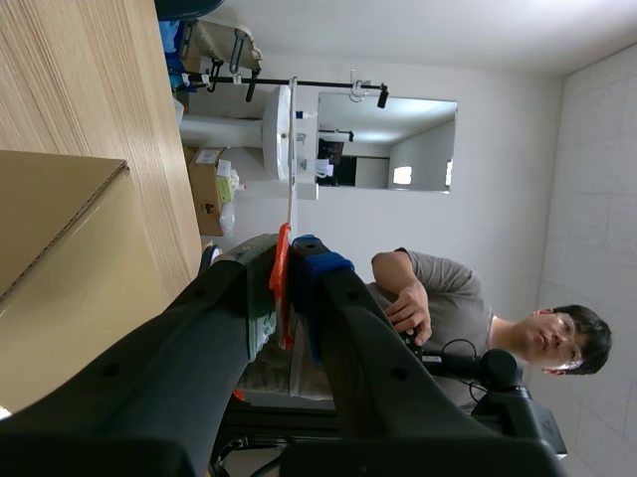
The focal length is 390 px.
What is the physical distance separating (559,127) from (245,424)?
7.422 ft

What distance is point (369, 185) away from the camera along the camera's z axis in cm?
242.4

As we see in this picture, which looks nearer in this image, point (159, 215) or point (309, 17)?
point (159, 215)

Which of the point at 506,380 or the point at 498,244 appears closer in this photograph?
the point at 506,380

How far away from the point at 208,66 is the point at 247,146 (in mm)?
452

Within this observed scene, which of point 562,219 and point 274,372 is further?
point 562,219

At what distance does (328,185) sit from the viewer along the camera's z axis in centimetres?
236.5

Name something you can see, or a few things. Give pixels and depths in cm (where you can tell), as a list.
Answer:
- orange strip (281, 288)
- disc (291, 160)
- person (448, 299): 101.4 cm

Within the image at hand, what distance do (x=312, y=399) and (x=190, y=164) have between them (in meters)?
1.361

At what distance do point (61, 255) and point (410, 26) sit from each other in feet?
6.300

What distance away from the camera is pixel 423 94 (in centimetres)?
218.2

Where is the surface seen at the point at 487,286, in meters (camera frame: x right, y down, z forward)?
(0.979, 0.304, 2.327)

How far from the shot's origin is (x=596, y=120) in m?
1.903

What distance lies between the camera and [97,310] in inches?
5.78

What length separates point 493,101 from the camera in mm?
2169

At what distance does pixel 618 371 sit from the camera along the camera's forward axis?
1716mm

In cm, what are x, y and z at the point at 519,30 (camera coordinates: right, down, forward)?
(85.6, -90.5, 168.7)

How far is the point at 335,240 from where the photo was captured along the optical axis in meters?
2.326
